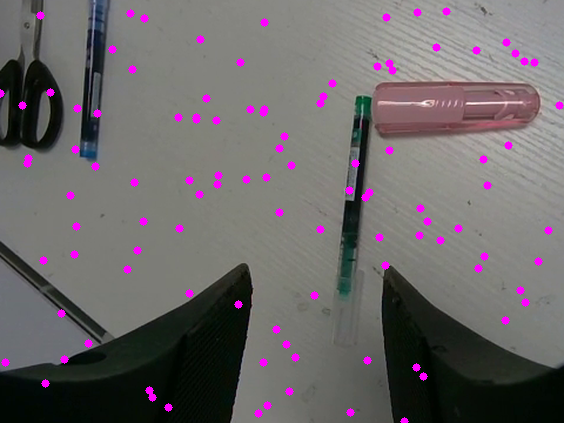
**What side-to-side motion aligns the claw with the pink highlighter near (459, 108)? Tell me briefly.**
From here, 0.070 m to the right.

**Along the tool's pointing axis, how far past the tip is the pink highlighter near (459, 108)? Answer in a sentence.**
The pink highlighter near (459, 108) is 0.116 m ahead.

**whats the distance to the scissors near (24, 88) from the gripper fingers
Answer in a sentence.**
The gap is 0.300 m.

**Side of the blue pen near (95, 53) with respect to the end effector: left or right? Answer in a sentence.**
For the blue pen near (95, 53), it's left.

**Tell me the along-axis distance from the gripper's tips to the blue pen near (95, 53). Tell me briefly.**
Looks like 0.202 m.

